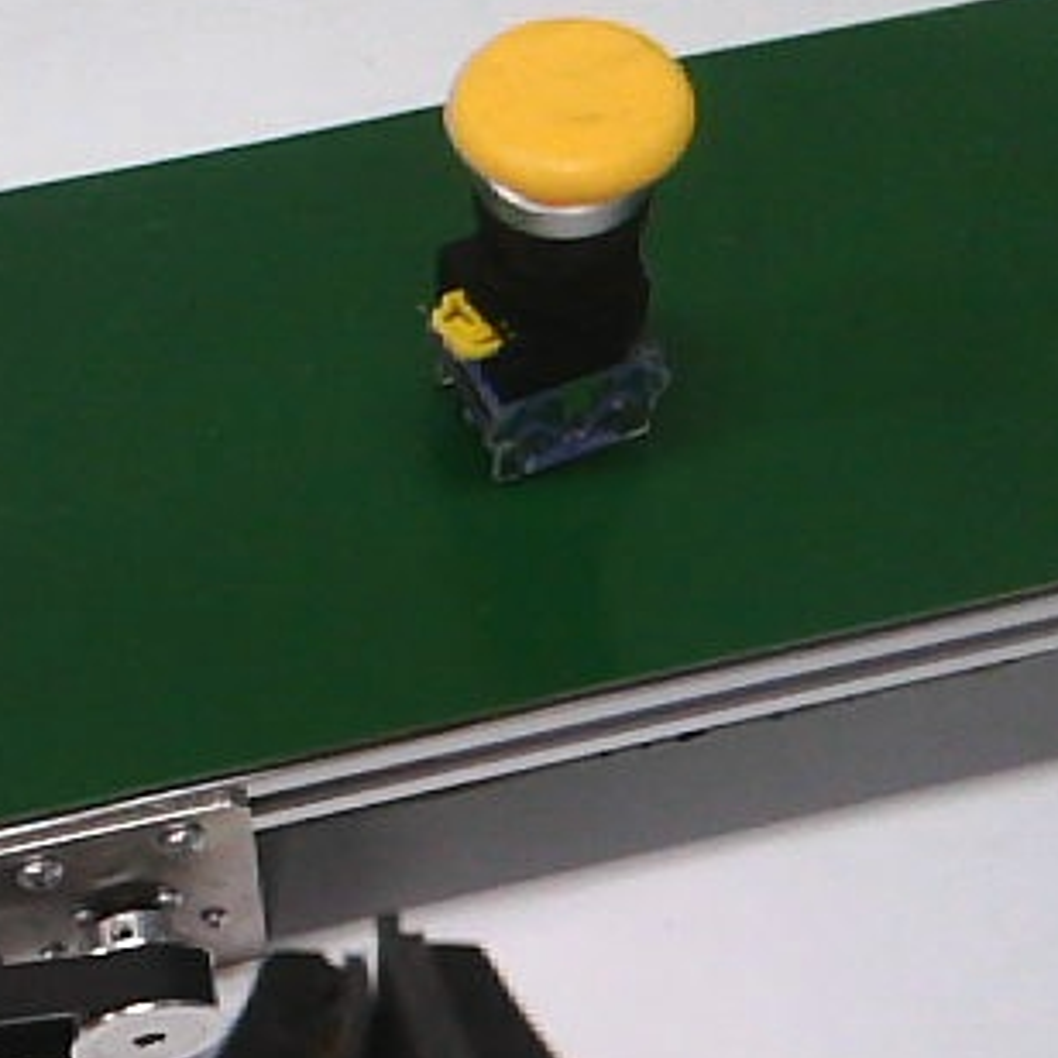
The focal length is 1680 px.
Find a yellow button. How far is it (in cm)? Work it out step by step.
Pixel: (571, 111)
Endpoints: (448, 111), (692, 111)
Apparent size = 692 - 448 = 244 px
Physical size: about 3.8 cm
Distance = focal length * physical size / apparent size = 1680 * 3.8 / 244 = 26.2 cm
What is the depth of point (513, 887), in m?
0.35
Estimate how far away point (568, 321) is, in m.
0.29
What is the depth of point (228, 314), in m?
0.34
